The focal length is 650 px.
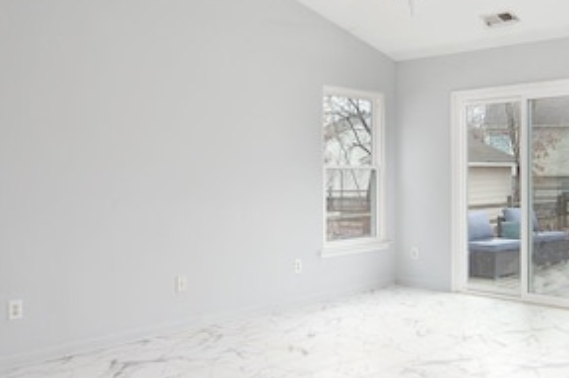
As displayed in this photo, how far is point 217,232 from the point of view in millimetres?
5353

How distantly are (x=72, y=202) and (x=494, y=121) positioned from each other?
3.81 m

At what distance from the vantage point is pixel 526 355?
13.6ft

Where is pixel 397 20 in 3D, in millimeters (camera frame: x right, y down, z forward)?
(1059, -1549, 5904)

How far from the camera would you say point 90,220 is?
15.3 feet

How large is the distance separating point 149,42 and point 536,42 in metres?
3.31

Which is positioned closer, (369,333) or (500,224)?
(369,333)

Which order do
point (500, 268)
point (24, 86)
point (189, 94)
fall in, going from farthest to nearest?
point (500, 268) > point (189, 94) > point (24, 86)

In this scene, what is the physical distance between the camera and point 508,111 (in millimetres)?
5922

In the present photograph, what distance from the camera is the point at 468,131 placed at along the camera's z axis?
246 inches

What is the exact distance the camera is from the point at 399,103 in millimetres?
6836

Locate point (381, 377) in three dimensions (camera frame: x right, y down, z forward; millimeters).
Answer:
(601, 1147, 3860)

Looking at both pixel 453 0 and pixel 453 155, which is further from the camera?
pixel 453 155

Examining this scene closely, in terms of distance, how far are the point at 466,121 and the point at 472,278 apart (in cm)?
157

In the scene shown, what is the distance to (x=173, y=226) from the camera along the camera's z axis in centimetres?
509

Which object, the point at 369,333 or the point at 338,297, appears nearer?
the point at 369,333

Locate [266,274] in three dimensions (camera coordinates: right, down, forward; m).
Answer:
(-0.13, 0.75, 5.70)

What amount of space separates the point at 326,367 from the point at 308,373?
165 millimetres

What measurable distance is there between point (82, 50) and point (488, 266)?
4099 millimetres

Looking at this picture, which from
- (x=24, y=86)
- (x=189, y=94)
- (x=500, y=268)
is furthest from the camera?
(x=500, y=268)

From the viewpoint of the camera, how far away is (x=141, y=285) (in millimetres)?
4931

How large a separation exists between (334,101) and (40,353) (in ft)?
11.3

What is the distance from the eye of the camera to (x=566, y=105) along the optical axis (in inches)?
215
